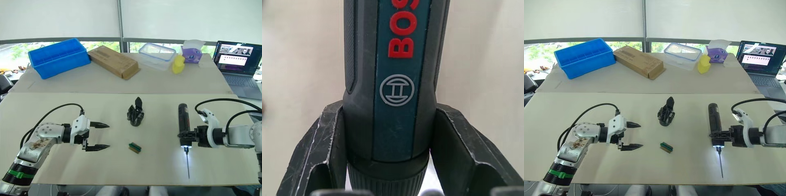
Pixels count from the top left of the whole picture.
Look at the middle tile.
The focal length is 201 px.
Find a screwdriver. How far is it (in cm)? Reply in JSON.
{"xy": [398, 39], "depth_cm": 6.1}
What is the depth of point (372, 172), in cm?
7.8
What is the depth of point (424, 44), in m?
0.063
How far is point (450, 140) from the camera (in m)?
0.069
